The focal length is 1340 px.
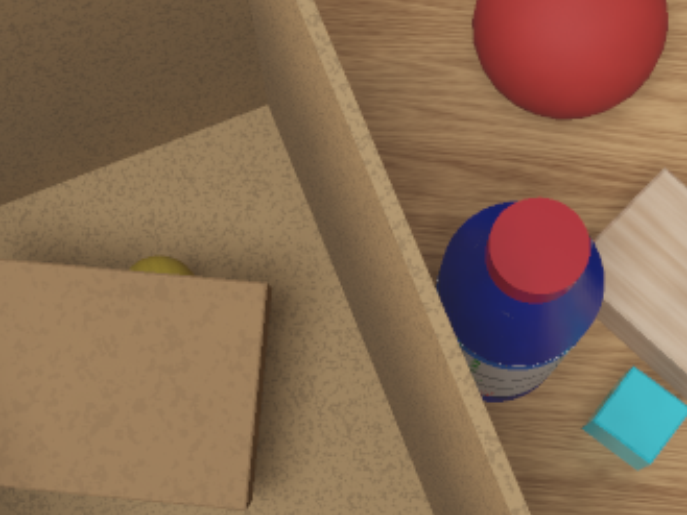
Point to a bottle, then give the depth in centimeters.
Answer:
[520,292], 40.5 centimeters

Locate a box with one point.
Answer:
(103, 382)

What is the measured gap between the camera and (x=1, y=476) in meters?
0.47

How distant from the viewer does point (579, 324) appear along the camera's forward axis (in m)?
0.44

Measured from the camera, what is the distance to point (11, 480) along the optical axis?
0.47 metres

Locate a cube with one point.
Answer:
[637,418]

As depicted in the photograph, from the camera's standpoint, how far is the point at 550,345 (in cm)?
43.6

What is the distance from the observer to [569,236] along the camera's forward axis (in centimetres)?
40.6

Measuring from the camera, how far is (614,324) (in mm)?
529

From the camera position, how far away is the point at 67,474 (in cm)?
46.9

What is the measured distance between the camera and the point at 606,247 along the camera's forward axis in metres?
0.52
